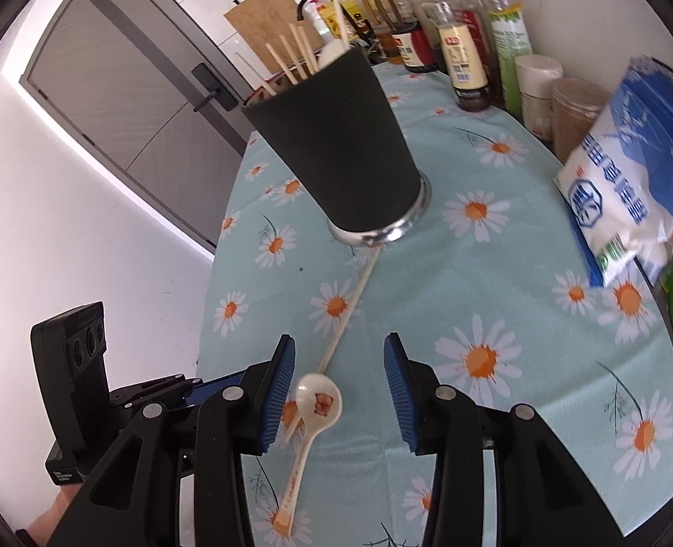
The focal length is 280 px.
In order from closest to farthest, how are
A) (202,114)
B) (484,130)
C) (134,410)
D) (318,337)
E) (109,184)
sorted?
(134,410) < (318,337) < (484,130) < (202,114) < (109,184)

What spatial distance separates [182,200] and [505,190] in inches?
63.55

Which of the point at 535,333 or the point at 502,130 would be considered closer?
the point at 535,333

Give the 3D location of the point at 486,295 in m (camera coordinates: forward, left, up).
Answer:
(0.185, -0.113, -0.017)

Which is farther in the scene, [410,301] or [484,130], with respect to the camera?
[484,130]

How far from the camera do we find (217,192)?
140.2 cm

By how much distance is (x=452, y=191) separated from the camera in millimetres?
247

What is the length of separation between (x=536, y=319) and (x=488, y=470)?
4.33 inches

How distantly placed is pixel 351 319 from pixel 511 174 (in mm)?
212

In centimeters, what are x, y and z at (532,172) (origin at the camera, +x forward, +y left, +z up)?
(20.8, -19.4, 10.1)

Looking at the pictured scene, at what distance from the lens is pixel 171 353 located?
50.35 inches

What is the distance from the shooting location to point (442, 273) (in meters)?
0.213

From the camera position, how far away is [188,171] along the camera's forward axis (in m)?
1.251

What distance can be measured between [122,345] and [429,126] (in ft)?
4.828

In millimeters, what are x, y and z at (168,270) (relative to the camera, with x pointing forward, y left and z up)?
(1440, 1012, 20)

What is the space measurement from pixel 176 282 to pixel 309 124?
1.630 meters

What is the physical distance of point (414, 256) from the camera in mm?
234

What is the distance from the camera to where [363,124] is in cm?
17.6

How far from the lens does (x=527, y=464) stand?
4.4 centimetres

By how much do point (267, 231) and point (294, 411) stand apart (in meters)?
0.240

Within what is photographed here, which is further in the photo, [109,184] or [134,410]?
[109,184]

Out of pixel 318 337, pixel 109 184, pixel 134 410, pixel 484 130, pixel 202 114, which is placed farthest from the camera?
pixel 109 184

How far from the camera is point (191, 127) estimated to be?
1054 millimetres
